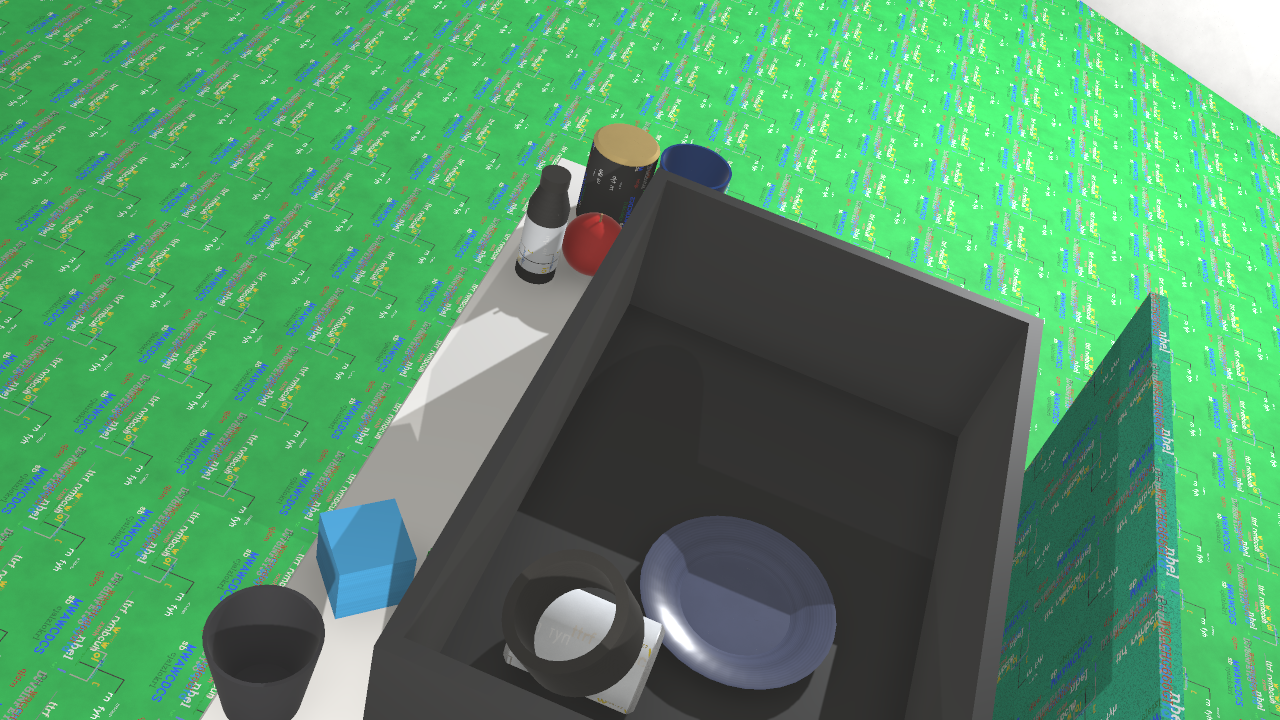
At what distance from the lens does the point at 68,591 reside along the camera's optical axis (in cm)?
161.1

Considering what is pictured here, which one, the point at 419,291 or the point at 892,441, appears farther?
the point at 419,291

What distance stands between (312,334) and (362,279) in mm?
160

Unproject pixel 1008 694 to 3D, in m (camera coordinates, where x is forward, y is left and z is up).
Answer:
(1.347, -0.398, -0.361)

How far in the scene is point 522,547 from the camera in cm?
107.6

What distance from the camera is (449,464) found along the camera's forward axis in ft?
3.690

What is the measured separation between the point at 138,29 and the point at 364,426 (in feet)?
3.658

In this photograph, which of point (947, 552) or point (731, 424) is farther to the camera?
point (731, 424)

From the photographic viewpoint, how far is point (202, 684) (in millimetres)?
1564

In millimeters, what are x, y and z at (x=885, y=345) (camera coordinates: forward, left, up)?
(1255, -247, 15)

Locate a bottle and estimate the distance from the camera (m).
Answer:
(544,226), 1.265 m

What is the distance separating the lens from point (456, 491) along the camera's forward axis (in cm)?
110.5

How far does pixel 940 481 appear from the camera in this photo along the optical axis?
1248 mm

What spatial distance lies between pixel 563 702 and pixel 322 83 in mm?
1823

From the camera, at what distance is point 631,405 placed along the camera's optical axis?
1.224 meters

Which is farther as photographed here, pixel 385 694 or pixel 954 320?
pixel 954 320

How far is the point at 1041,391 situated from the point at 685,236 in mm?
1316

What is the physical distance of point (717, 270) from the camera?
126.3 centimetres

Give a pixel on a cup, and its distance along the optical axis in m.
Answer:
(263, 651), 0.937 m
